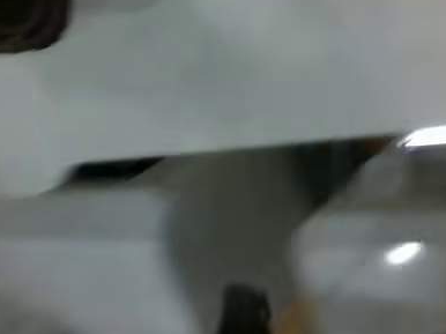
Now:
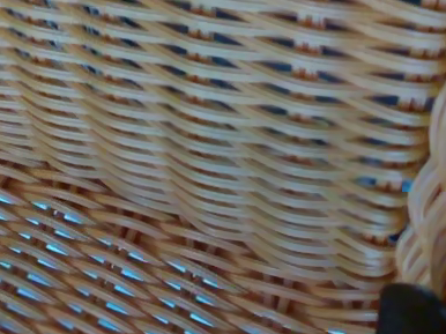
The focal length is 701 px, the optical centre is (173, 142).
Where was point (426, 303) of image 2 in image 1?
on the gripper
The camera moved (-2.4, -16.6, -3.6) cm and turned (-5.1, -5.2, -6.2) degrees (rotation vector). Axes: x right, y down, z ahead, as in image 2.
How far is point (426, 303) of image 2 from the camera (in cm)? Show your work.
Match in image 1: it moves with the camera, so can't triangulate
Depth: about 11.5 cm
